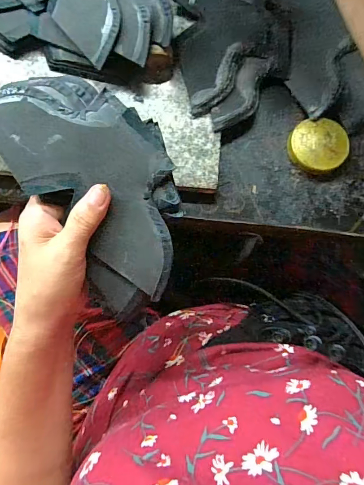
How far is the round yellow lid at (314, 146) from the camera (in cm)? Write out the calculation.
Edges: (286, 146), (350, 146)
True size ~ 6.1 cm
Apparent size = 350 - 286 = 64 px
Focal length ~ 360 px
Distance from the camera = focal length * true size / apparent size = 360 * 6.1 / 64 = 34.3 cm
